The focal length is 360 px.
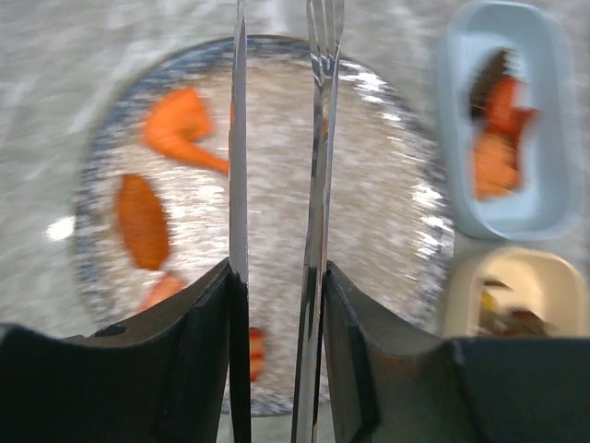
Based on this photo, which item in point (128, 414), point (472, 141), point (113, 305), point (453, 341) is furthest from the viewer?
point (472, 141)

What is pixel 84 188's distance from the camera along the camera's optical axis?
23.5cm

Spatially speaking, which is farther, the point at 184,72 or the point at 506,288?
the point at 506,288

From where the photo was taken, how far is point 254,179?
26.9 centimetres

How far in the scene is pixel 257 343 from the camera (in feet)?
0.805

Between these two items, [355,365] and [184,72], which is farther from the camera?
[184,72]

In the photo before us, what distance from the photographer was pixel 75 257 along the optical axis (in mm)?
229

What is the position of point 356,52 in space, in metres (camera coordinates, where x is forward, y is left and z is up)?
(0.303, -0.053, 0.145)

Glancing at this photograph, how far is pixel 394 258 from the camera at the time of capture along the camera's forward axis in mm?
286

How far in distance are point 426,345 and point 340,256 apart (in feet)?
0.708

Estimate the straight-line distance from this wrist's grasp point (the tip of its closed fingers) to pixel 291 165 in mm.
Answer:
141

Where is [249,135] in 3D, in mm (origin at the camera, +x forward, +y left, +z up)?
(270, 33, 66)

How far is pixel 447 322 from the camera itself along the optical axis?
0.289 metres

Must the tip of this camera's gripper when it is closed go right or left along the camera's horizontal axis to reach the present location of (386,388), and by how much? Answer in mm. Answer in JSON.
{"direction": "right", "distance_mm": 19}

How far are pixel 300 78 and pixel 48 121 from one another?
185 mm

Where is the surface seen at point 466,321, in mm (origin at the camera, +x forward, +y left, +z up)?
(262, -127, -72)

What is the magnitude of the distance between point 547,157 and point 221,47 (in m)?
0.285

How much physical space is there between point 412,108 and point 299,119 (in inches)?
4.10

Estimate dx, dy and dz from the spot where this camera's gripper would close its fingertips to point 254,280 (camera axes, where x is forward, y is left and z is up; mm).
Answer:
(115, 22, -23)

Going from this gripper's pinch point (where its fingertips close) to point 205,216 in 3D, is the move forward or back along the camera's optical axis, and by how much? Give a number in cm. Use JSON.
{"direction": "forward", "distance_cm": 11.1}

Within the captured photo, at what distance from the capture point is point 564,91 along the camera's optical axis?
0.976 ft

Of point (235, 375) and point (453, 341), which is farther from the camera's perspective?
point (235, 375)

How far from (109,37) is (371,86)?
201mm

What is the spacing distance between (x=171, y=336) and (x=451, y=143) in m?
0.270

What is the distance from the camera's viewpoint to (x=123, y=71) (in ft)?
0.867

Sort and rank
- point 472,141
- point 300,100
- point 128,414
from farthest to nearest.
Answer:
1. point 472,141
2. point 300,100
3. point 128,414

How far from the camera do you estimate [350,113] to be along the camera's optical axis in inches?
11.31
